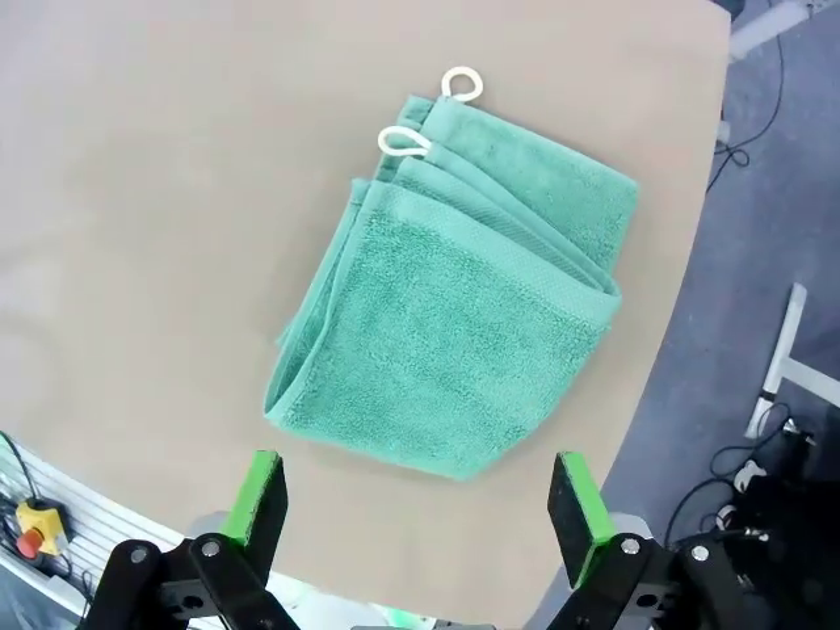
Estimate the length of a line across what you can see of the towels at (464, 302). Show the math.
True size: about 18.8 cm
Edges: (331, 240), (587, 359)
Apparent size = sqrt((587 - 331)^2 + (359 - 240)^2) = 282 px
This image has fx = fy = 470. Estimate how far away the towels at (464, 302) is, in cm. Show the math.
Distance from the camera = focal length * true size / apparent size = 470 * 18.8 / 282 = 31.3 cm
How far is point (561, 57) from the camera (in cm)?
29.5
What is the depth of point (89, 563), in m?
0.595
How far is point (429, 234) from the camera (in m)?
0.301
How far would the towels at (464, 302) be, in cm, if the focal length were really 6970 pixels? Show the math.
Distance from the camera = focal length * true size / apparent size = 6970 * 18.8 / 282 = 464.7 cm
